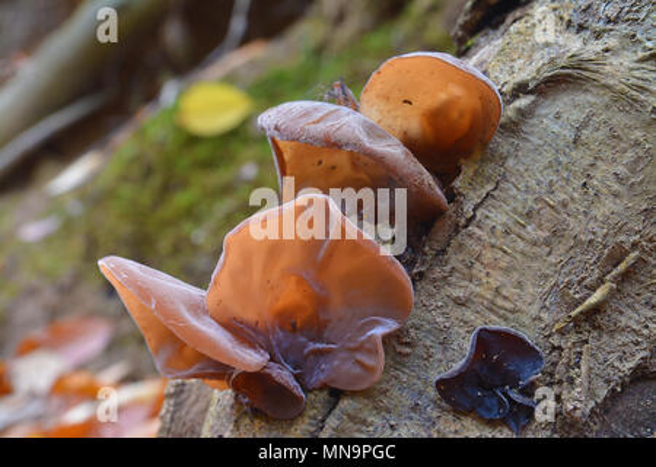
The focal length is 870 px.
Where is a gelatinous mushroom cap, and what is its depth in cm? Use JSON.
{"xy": [311, 292], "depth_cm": 20.3}
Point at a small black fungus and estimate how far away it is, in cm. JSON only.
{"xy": [494, 377], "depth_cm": 19.3}
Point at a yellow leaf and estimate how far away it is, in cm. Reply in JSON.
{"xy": [212, 108], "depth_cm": 44.4}
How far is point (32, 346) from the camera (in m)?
0.403
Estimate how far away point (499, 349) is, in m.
0.194
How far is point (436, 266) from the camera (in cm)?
21.5
